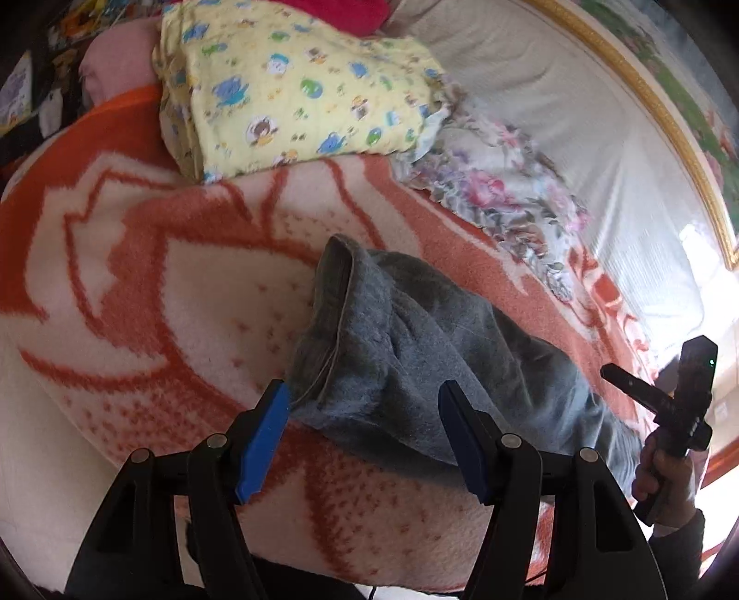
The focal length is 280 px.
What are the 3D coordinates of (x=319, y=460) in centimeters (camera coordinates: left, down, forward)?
(3.0, 10.2, 17.0)

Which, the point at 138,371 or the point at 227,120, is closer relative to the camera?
the point at 138,371

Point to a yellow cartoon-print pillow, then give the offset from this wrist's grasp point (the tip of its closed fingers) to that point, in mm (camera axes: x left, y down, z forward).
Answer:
(296, 88), offset (67, -254, 82)

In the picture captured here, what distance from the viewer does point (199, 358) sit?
0.17m

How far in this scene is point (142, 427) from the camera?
131 mm

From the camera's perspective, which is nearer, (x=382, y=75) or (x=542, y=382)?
(x=542, y=382)

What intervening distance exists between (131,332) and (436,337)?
214 millimetres

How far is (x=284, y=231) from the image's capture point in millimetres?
258

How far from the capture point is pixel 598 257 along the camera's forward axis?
0.55 metres

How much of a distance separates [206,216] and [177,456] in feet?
0.69

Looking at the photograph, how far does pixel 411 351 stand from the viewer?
0.549 ft

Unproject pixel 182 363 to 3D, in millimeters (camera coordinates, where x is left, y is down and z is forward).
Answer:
(122, 36, 162)

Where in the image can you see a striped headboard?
(554, 116)

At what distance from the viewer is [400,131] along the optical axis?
33.5 centimetres

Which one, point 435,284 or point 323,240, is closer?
point 435,284

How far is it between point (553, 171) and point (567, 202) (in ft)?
0.25

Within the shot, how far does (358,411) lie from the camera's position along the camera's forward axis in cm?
15.1

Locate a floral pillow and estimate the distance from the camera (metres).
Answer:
(498, 194), 0.412 metres

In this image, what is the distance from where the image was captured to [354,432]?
0.581 feet

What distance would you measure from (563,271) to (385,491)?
53.2 centimetres
